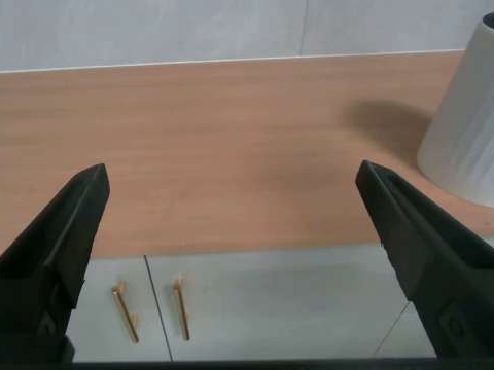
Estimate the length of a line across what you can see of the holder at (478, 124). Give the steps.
Physical size ≈ 22.1 cm
Edges: (478, 24), (478, 204)
Apparent size = 204 - 24 = 180 px
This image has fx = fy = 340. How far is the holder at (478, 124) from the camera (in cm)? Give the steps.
Depth = focal length · physical size / apparent size = 340 · 22.1 / 180 = 41.7 cm
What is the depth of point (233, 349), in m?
0.663
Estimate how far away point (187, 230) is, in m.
0.420
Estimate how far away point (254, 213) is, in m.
0.441
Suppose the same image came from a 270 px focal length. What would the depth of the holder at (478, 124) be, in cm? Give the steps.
Depth = focal length · physical size / apparent size = 270 · 22.1 / 180 = 33.1 cm
